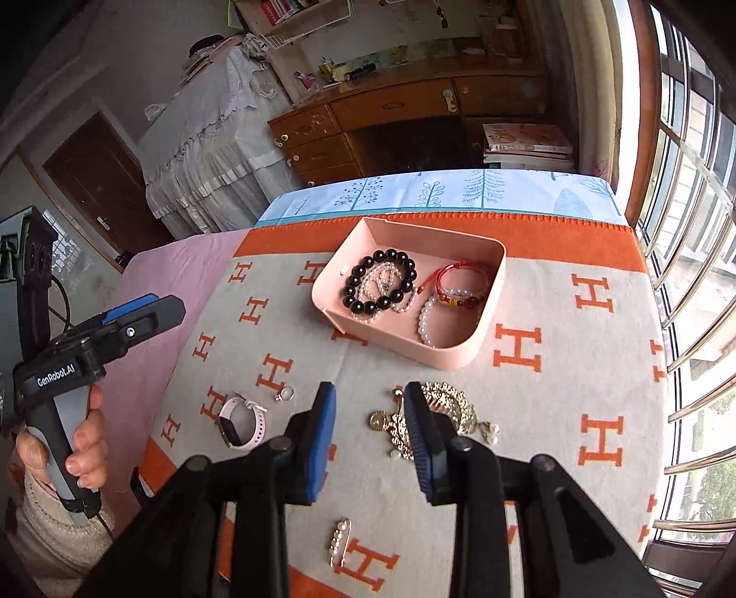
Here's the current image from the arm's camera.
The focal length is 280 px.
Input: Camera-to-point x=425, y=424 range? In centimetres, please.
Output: 8.7 centimeters.
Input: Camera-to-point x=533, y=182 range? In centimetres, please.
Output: 33.2 centimeters.
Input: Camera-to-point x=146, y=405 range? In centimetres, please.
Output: 57.0 centimeters.
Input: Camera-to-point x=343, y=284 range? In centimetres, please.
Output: 32.9 centimeters.
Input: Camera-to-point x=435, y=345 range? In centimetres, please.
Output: 25.6 centimeters.
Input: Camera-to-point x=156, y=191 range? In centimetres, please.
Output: 154.4 centimeters.
